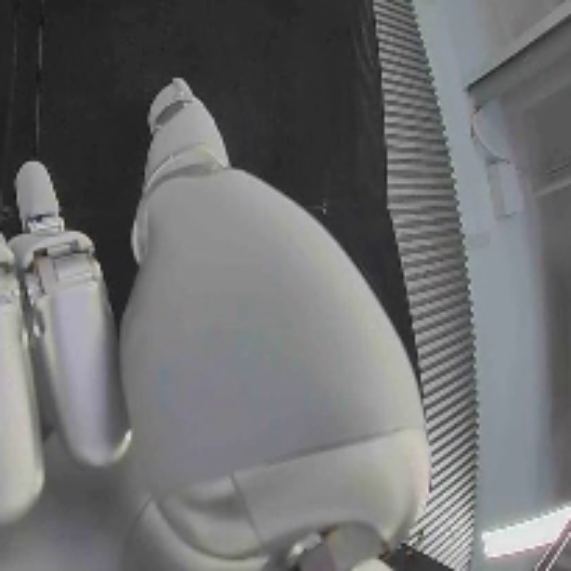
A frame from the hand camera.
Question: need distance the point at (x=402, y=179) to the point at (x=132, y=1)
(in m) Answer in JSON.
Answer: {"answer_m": 1.13}

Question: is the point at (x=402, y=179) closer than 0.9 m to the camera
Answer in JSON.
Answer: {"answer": false}

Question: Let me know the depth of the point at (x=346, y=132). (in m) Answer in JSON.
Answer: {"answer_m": 1.25}

